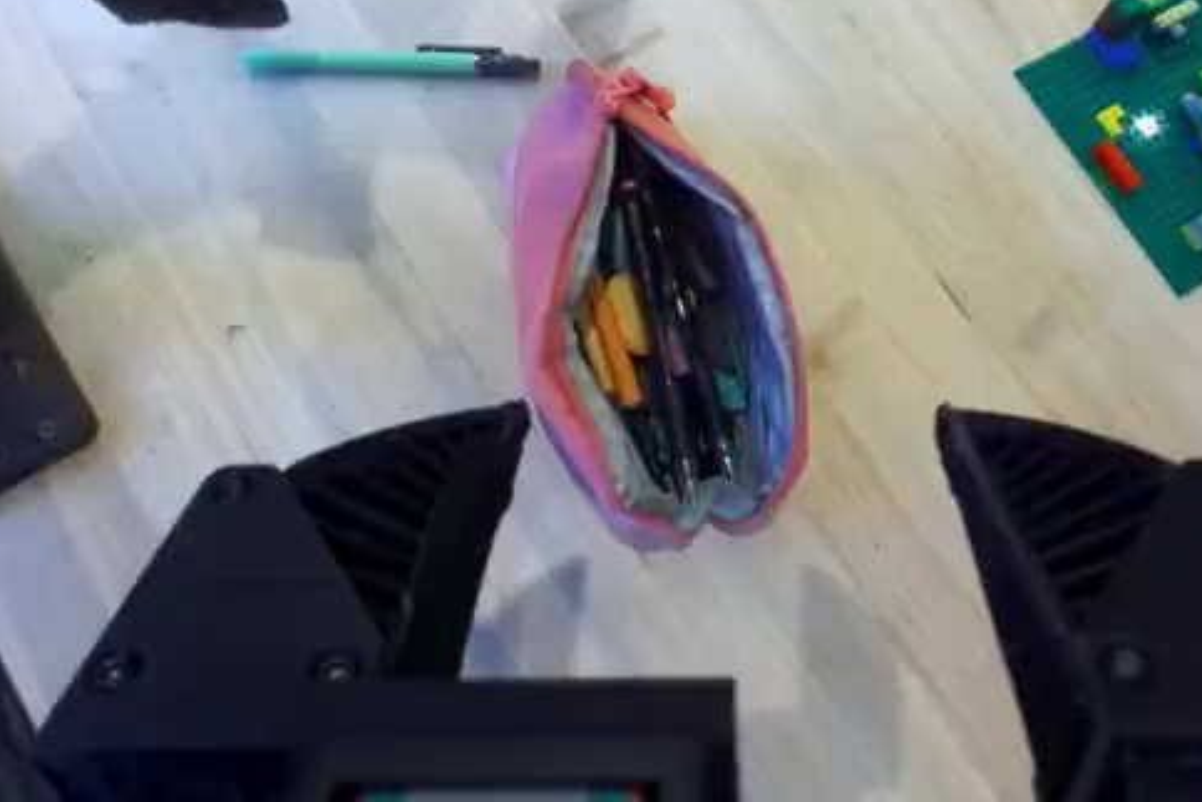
Query: What's the distance to the pink bag from the camera position? Answer in a sentence.
Result: Judging by eye, the pink bag is 41.8 cm from the camera.
Query: The pink bag: how wide? Tell me briefly.
Result: Edge to edge, the pink bag spans 11.3 cm.
Query: I'd like the real length of the pink bag, please. Answer in a sentence.
Result: The longest side of the pink bag is approximately 20.5 cm.
